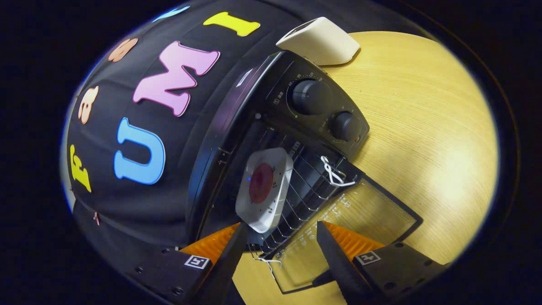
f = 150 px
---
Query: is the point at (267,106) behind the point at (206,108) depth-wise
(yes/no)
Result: No.
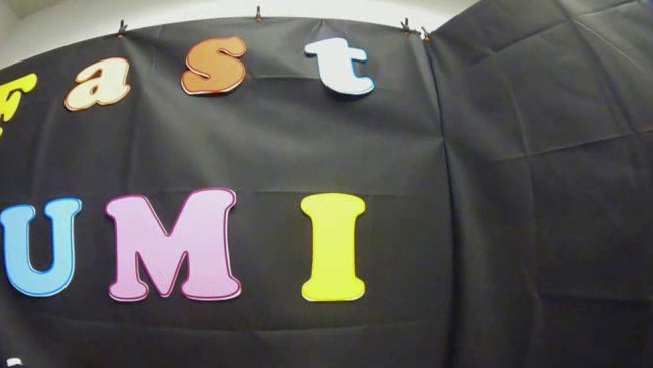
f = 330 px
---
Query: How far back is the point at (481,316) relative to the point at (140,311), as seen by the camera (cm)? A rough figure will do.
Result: 11 cm.
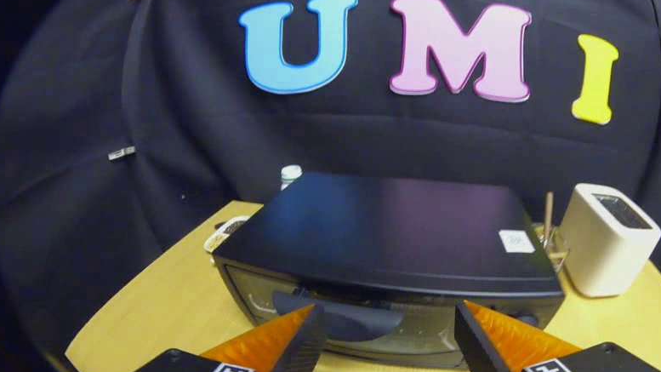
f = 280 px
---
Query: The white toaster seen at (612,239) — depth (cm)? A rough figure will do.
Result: 24 cm.
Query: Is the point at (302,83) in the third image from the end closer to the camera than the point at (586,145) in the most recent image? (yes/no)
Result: Yes.
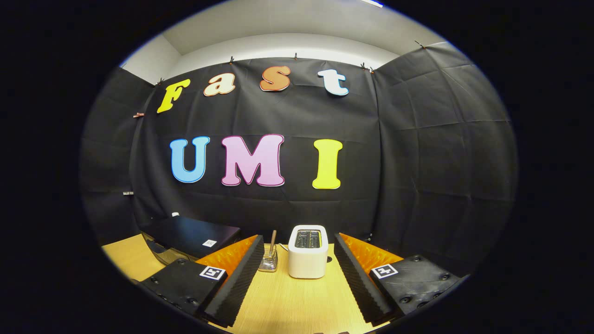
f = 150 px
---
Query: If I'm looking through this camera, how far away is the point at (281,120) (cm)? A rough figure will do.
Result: 82 cm.
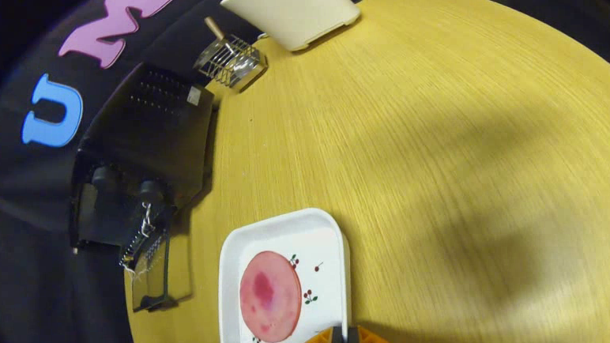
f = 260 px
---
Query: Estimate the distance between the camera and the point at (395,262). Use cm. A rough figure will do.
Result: 15 cm.
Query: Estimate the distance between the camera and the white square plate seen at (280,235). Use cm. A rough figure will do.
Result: 22 cm.
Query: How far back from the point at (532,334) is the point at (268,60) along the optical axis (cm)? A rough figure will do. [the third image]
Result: 64 cm.
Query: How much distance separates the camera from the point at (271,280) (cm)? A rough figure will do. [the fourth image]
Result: 37 cm.
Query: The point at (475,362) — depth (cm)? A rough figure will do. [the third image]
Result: 9 cm.
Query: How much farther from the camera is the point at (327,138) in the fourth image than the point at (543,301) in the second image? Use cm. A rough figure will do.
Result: 22 cm.
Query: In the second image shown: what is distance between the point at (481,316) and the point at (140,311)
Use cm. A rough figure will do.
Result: 94 cm.
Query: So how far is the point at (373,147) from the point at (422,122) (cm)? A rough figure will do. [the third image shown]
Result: 16 cm.
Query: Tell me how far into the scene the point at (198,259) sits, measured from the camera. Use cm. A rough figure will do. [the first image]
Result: 6 cm.
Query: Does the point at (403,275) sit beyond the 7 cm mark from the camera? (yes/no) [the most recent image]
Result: Yes.
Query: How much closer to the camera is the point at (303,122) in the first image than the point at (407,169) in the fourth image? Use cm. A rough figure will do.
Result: 59 cm.
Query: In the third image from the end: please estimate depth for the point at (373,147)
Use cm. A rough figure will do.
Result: 78 cm.
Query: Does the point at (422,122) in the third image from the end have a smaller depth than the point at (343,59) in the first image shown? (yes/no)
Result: No.
